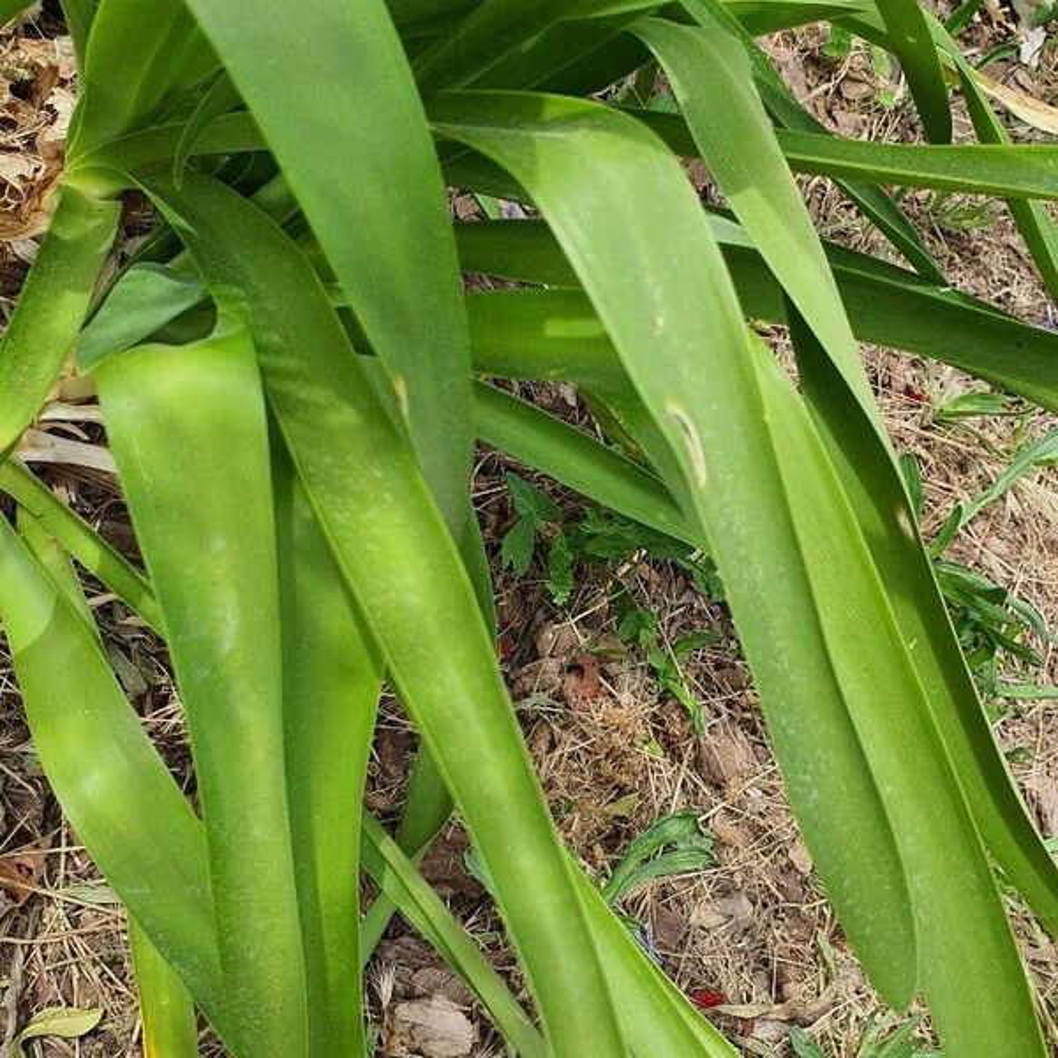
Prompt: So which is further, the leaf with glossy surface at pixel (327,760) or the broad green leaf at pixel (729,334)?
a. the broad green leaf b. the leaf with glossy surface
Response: b.

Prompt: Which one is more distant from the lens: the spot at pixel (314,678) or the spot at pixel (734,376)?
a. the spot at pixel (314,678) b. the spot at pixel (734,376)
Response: a.

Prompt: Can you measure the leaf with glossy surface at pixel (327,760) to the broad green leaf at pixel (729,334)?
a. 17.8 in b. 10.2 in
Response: b.

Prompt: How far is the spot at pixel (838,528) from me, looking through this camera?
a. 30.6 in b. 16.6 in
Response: a.

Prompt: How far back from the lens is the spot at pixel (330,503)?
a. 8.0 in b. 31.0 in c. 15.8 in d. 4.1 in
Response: b.

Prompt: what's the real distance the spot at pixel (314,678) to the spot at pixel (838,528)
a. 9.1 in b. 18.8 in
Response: a.

